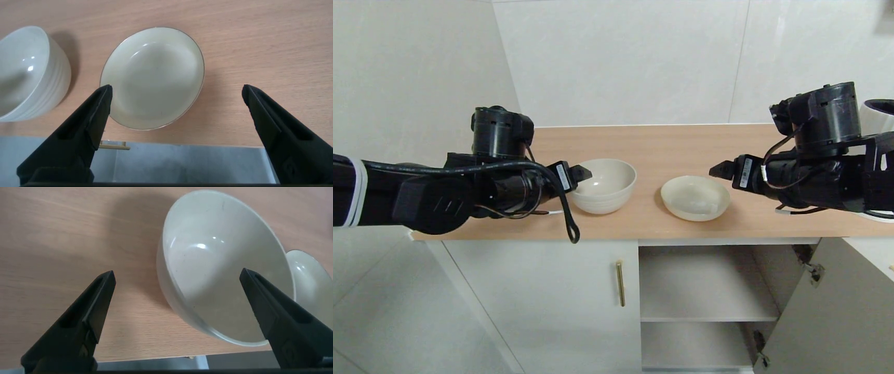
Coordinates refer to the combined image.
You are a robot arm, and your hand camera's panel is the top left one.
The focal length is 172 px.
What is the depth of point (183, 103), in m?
0.231
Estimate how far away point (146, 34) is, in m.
0.269
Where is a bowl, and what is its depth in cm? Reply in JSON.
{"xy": [29, 72], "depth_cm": 30.4}
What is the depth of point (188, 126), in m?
0.221
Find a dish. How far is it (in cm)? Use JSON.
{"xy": [151, 77], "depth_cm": 26.4}
